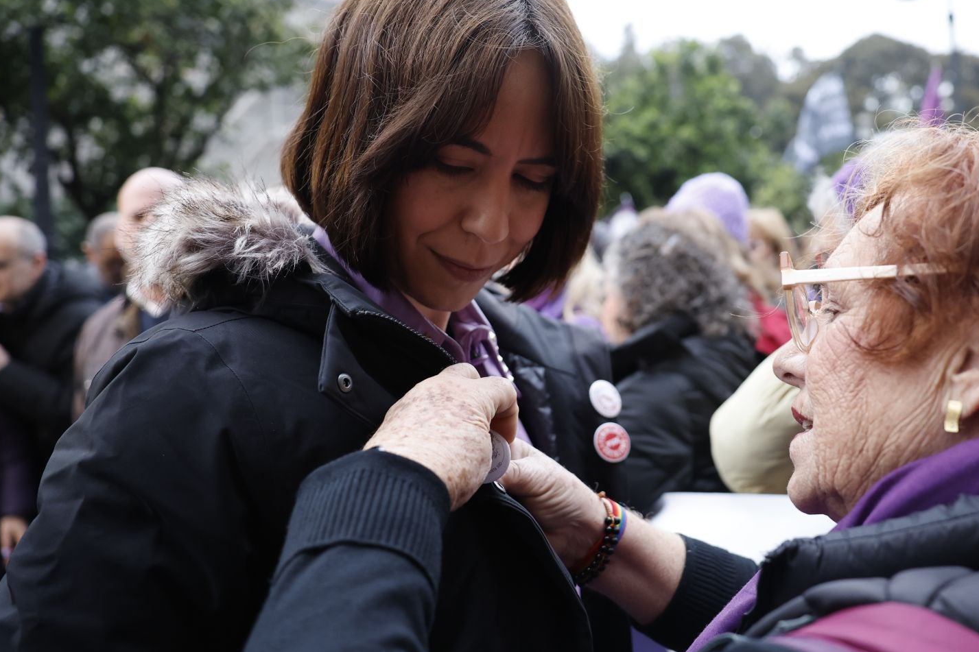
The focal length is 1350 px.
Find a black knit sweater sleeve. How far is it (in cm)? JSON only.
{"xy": [699, 593], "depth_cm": 85.5}
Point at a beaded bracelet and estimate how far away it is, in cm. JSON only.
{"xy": [604, 541], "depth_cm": 83.3}
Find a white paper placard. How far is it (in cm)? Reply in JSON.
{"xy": [738, 520], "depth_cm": 108.8}
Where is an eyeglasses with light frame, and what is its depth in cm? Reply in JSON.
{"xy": [814, 297], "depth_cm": 76.6}
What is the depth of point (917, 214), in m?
0.675
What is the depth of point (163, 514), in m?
0.647
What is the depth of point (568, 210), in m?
0.864
